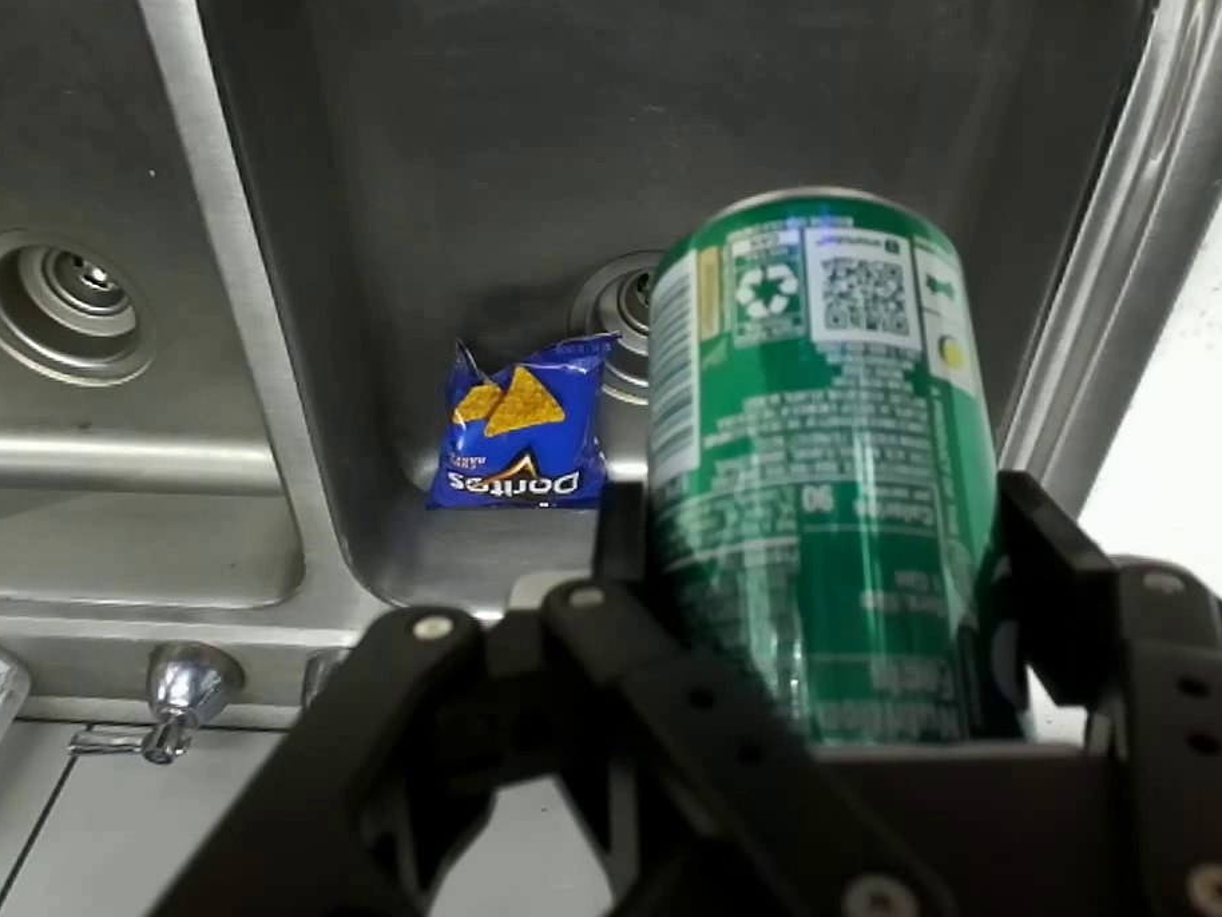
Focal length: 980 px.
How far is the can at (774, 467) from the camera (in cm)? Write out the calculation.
Physical size ~ 5.3 cm
Endpoints: (649, 467), (995, 467)
Apparent size = 995 - 649 = 346 px
Depth = focal length * physical size / apparent size = 980 * 5.3 / 346 = 15.0 cm
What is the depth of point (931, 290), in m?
0.154
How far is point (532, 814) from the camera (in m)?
0.631
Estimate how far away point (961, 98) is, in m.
0.483
